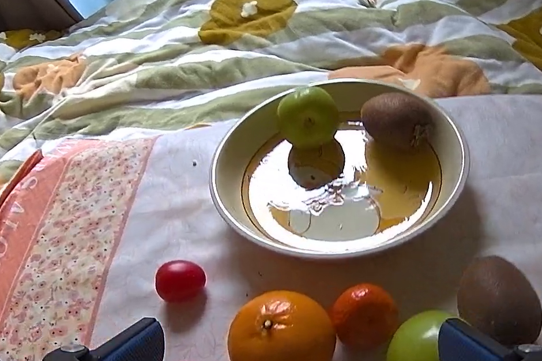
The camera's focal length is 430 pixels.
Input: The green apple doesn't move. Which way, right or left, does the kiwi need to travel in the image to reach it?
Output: left
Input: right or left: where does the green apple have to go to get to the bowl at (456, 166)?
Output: right
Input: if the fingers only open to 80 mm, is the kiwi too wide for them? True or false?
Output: false
